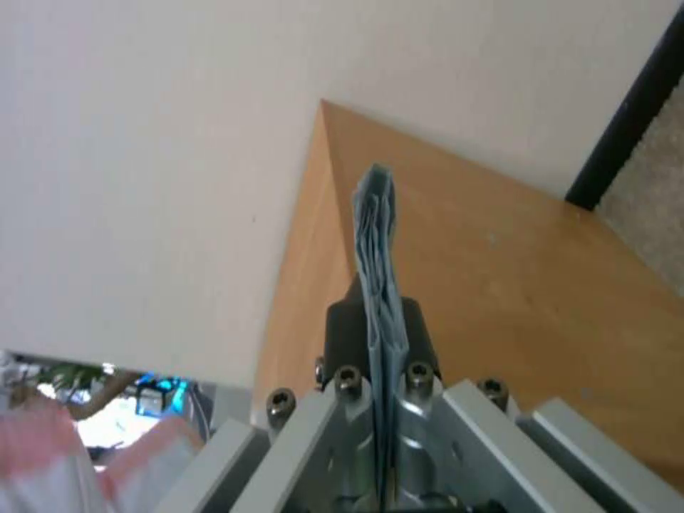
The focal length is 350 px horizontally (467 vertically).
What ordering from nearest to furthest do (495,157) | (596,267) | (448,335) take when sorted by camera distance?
(448,335)
(596,267)
(495,157)

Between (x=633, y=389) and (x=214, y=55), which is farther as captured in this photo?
(x=214, y=55)

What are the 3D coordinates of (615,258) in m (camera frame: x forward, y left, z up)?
(0.427, -0.341, -0.002)

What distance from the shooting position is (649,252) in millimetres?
452

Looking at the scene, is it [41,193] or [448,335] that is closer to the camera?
[448,335]

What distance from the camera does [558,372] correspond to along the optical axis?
0.772 feet

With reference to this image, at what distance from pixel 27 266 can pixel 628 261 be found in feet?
2.626

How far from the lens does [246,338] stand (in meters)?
0.592

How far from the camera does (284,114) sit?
17.28 inches

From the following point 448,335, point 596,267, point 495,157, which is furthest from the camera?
point 495,157

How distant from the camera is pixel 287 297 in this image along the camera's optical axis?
427 millimetres

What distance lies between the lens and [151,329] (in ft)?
1.809

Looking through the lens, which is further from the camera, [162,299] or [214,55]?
[162,299]

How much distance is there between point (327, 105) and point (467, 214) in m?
0.198

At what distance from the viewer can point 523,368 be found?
0.224 m

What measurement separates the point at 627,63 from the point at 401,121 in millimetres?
321

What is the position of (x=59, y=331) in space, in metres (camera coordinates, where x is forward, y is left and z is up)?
(0.526, 0.433, -0.088)

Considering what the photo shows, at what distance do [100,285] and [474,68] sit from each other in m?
0.571

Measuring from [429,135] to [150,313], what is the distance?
1.524 feet

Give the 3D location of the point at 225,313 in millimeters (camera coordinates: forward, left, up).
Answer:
(562, 189, -70)

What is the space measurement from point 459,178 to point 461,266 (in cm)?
16.6

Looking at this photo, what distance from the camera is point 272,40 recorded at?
400mm

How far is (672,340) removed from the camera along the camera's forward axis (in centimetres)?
33.3
